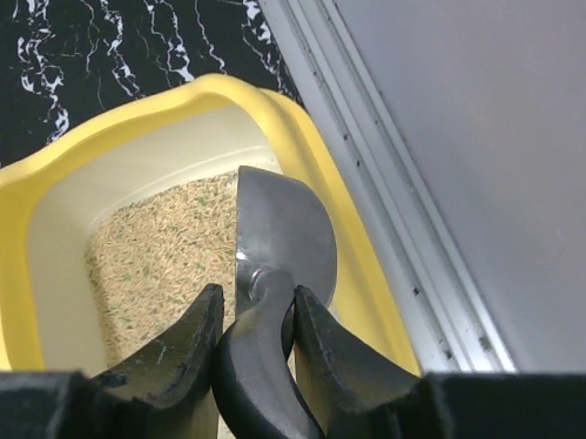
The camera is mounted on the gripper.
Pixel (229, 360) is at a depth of 100 mm.
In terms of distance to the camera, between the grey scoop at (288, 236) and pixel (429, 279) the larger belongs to pixel (429, 279).
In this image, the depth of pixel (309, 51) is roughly 480 mm.
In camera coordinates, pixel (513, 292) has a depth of 351 mm.
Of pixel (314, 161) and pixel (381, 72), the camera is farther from pixel (381, 72).
